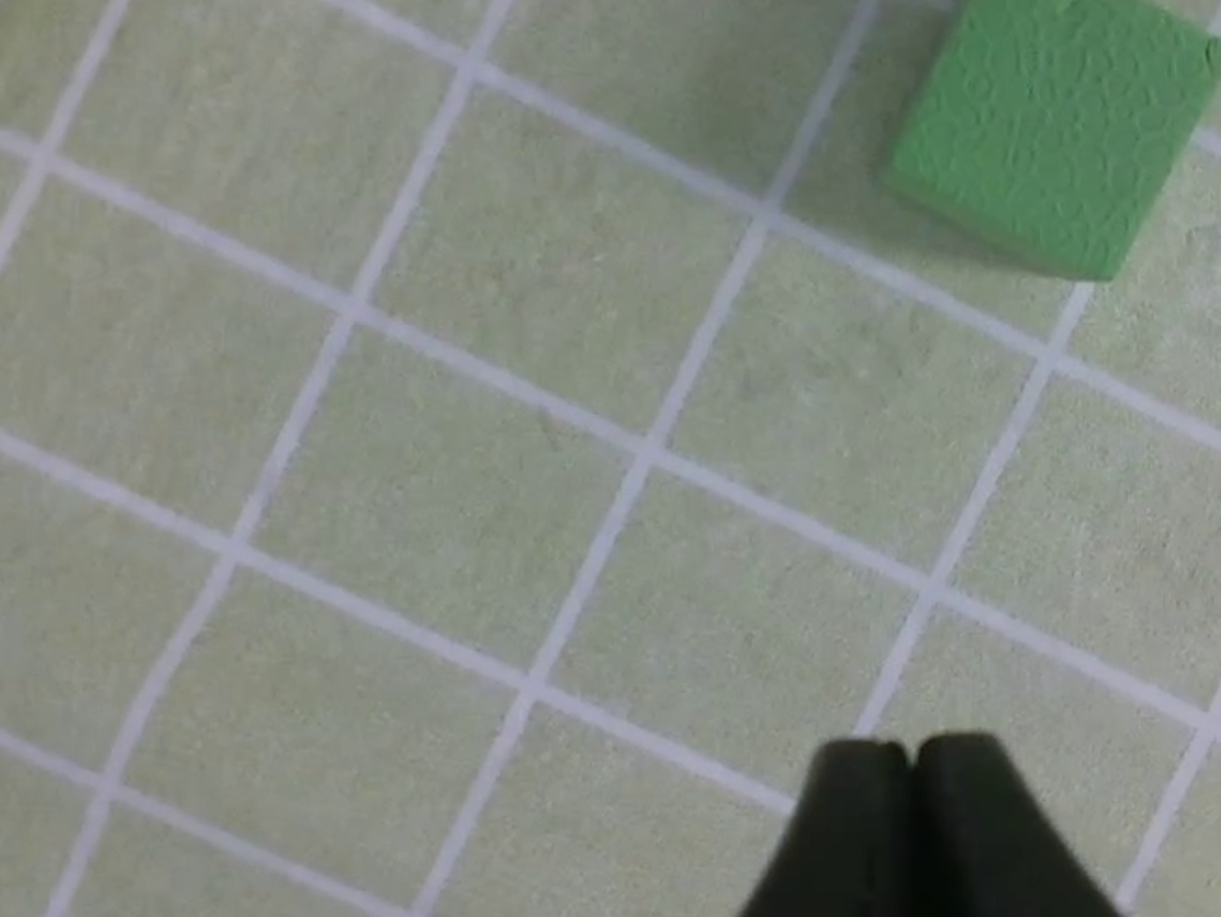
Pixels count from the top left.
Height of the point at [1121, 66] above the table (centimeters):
3.5
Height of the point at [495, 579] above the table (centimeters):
0.0
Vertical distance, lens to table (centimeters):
26.1
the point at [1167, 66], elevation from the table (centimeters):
3.5
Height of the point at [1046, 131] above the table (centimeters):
3.5
